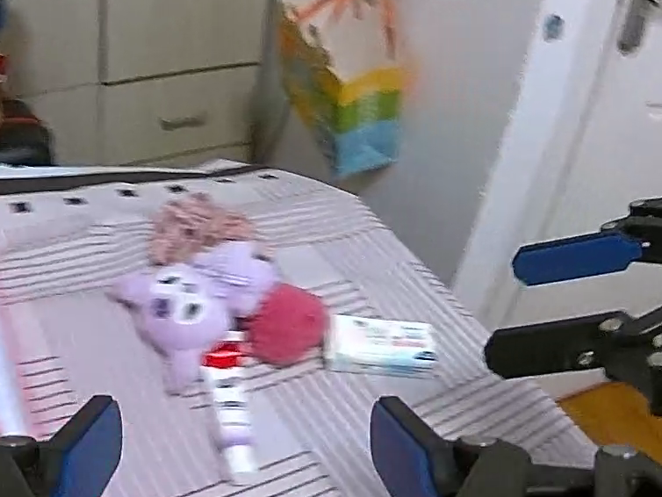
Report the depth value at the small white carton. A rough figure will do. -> about 472 mm
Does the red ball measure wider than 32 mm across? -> yes
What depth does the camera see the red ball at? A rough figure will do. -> about 458 mm
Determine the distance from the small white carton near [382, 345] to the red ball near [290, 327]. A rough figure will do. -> about 72 mm
